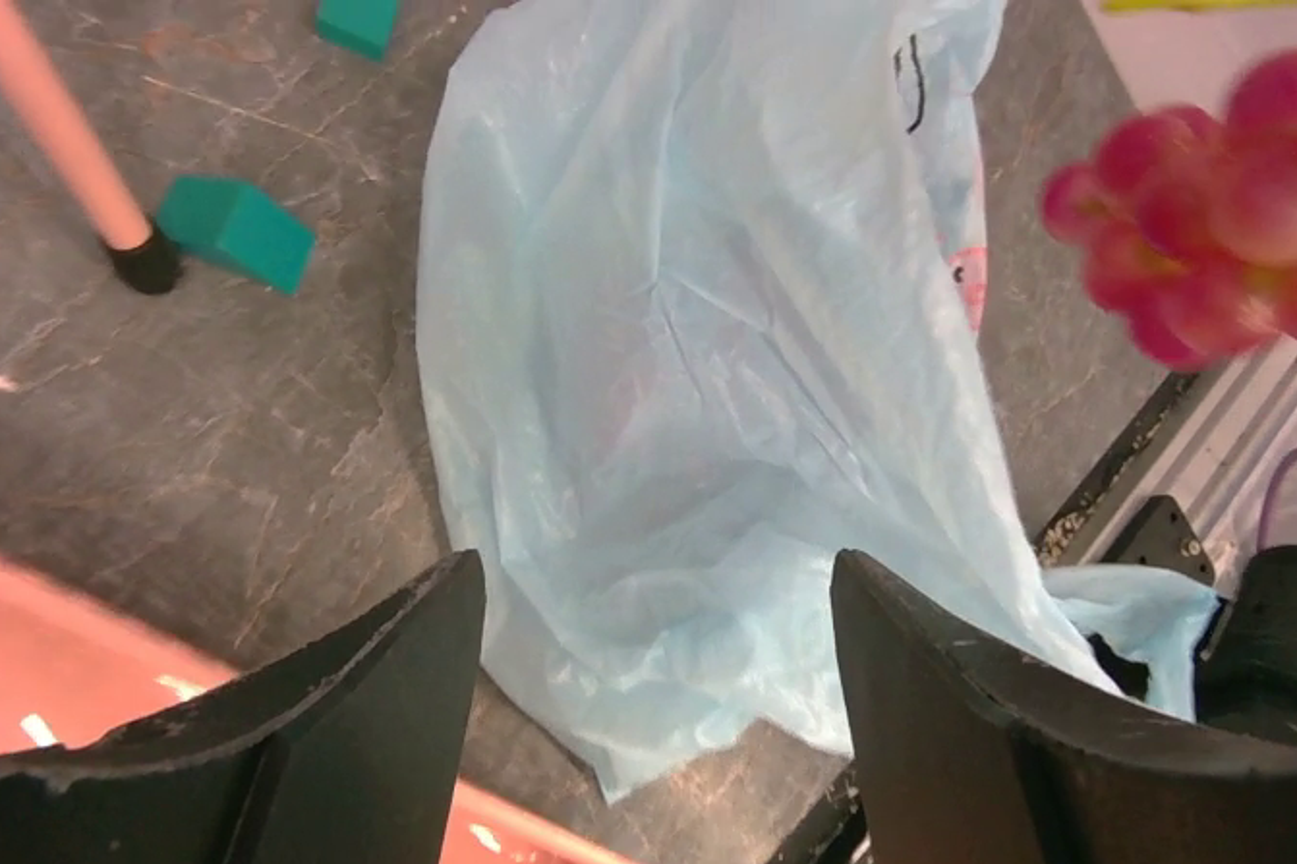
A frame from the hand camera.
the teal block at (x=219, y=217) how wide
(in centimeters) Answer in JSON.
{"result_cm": 2.9}

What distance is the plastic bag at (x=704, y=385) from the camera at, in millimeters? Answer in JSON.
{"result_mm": 274}

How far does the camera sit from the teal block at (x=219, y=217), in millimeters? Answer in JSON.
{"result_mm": 277}

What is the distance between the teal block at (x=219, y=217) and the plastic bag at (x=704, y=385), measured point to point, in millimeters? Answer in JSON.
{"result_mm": 171}

